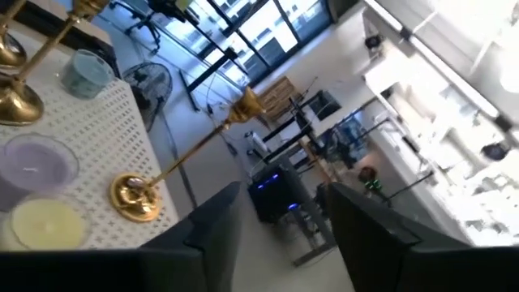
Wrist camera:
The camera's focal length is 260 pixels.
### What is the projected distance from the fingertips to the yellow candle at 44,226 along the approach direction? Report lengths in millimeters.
Approx. 58 mm.

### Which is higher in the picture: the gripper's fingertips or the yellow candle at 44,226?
The gripper's fingertips are higher in the picture.

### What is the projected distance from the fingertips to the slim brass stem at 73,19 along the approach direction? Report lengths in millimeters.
Approx. 157 mm.

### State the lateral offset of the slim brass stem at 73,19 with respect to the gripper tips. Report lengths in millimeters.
That's 179 mm left.

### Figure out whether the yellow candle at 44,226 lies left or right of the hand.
left

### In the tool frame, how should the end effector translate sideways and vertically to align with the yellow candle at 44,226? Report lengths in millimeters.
Shift 169 mm left and 63 mm down.

